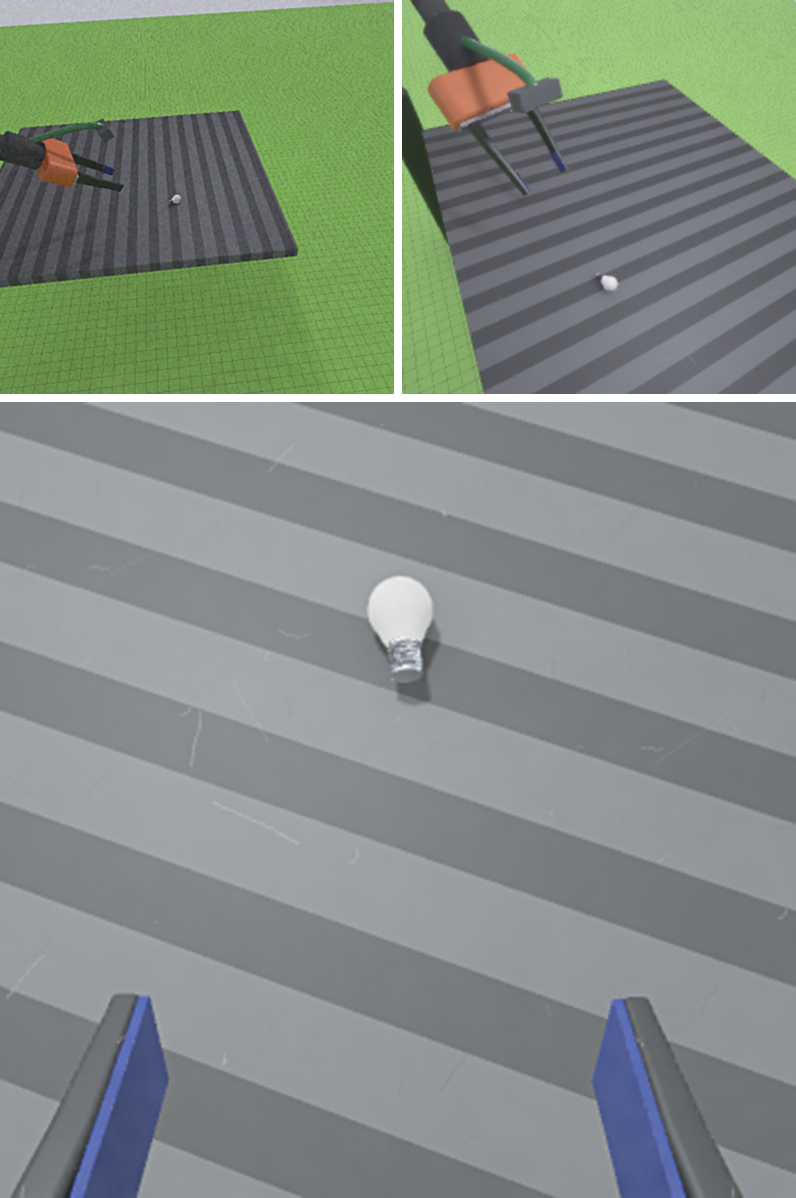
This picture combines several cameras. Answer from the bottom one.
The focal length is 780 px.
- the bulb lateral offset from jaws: 5 millimetres right
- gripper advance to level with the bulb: 178 millimetres
